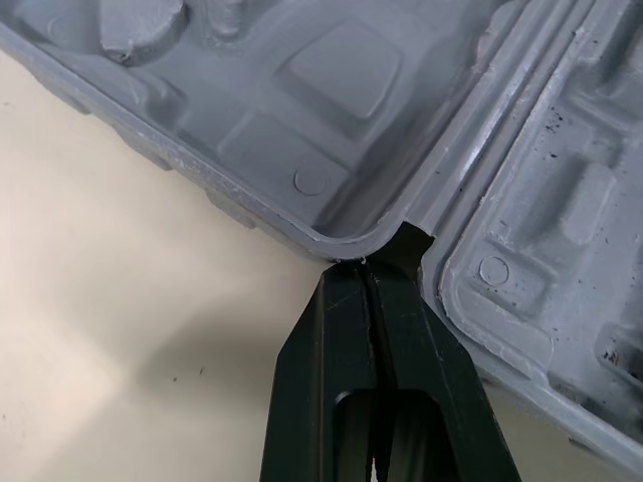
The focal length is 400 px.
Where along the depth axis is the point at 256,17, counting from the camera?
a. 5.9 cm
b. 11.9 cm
b
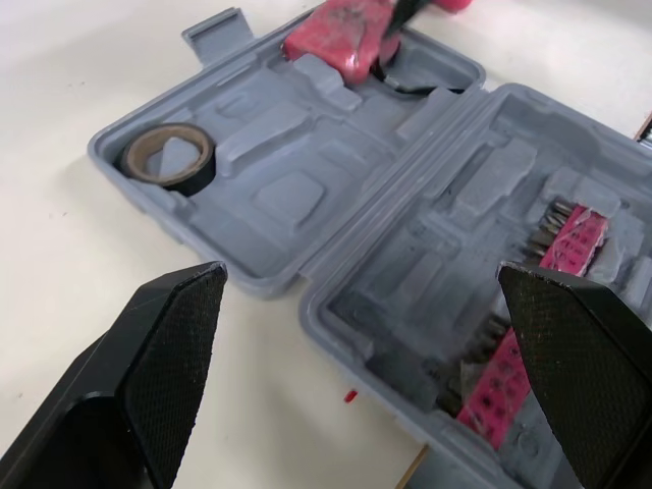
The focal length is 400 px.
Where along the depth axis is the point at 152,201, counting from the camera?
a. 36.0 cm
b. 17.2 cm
b
